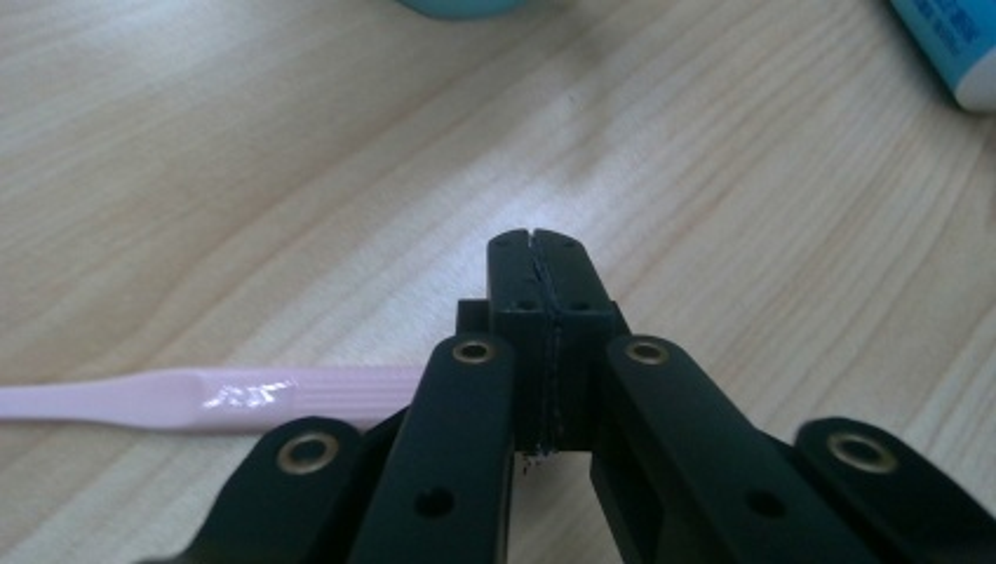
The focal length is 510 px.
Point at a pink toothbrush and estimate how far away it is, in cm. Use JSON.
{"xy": [221, 395], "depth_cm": 10.6}
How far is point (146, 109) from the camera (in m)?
0.131
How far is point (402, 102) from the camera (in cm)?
13.9
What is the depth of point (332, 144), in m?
0.132
